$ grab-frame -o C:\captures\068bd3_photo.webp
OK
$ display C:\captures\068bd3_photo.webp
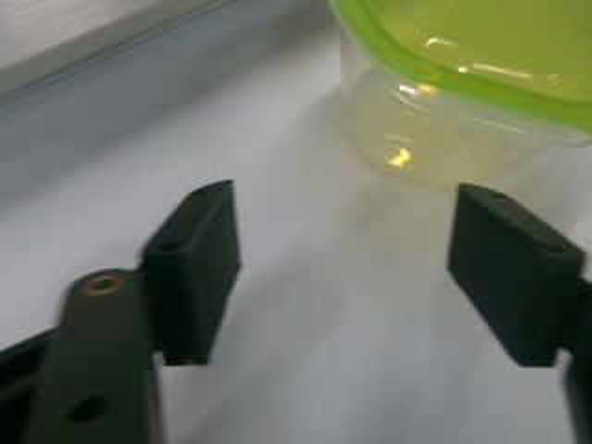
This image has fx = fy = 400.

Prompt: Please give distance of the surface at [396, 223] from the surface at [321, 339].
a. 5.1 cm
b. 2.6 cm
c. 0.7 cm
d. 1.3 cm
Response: a

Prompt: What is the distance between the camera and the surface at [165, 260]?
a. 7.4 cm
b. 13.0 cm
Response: a

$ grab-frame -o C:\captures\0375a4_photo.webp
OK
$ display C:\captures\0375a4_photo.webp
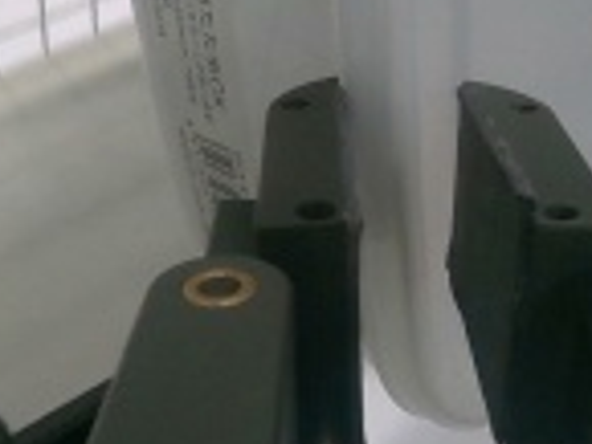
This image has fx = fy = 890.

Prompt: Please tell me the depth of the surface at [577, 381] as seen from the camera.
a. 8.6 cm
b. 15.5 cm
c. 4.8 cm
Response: a

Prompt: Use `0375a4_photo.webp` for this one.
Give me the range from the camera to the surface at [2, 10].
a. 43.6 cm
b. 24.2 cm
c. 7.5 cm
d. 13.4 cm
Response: a

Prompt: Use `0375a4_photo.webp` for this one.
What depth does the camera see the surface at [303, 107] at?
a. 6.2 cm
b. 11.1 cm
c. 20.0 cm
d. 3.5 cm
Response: b

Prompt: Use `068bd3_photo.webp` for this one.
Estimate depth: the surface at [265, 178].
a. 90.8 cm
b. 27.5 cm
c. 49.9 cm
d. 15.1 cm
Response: d

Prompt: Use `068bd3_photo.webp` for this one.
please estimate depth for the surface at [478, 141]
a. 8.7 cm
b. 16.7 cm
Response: b

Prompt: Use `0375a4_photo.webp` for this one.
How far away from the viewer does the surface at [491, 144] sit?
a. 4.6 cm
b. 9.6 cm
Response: b

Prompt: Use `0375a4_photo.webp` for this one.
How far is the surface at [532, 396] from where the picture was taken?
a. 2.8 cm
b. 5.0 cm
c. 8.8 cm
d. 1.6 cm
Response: c

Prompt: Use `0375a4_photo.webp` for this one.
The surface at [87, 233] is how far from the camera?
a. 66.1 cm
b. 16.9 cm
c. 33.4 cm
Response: c

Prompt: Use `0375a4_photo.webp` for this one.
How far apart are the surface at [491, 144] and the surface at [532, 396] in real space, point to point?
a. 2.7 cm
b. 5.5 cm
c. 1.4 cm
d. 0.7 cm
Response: a

